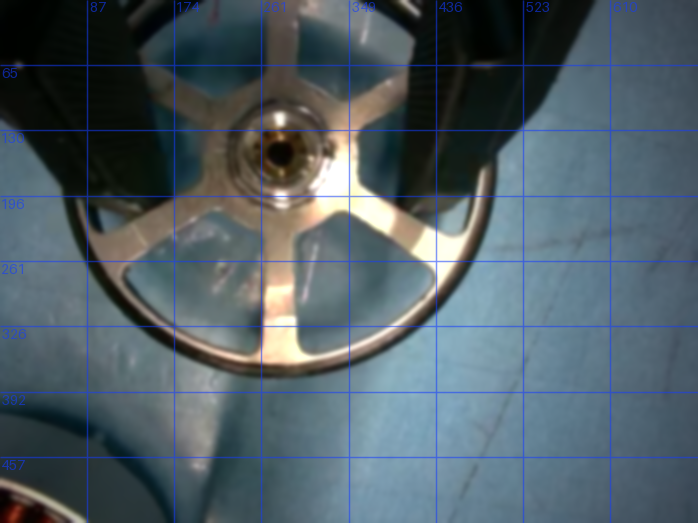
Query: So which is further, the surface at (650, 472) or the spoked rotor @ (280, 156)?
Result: surface at (650, 472)
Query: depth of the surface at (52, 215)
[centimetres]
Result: 11.2
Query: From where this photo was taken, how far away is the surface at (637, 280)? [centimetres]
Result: 14.0
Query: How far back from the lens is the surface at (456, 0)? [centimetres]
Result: 6.4
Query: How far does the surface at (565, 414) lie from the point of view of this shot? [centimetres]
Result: 14.0
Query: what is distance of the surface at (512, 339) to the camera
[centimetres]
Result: 13.5
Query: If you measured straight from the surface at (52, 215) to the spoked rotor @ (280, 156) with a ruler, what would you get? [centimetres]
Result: 6.1
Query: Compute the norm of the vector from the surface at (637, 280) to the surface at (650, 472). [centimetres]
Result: 5.7
